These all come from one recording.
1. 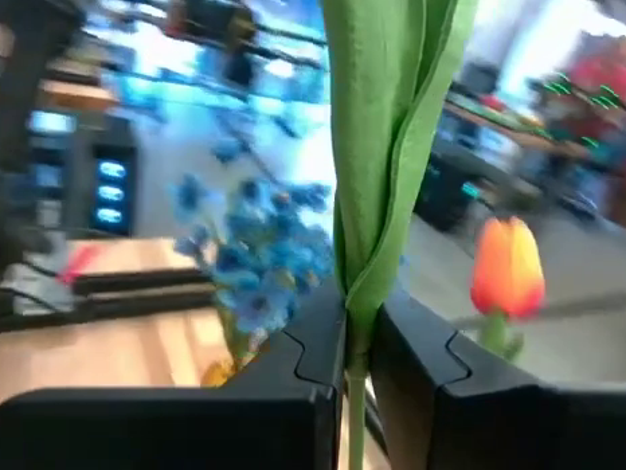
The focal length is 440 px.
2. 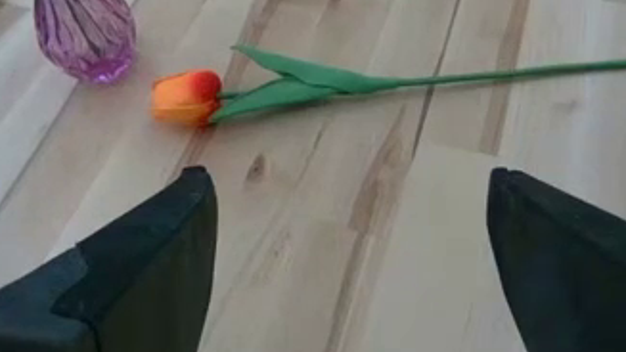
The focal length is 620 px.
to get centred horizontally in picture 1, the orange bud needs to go left.
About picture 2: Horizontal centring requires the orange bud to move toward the right.
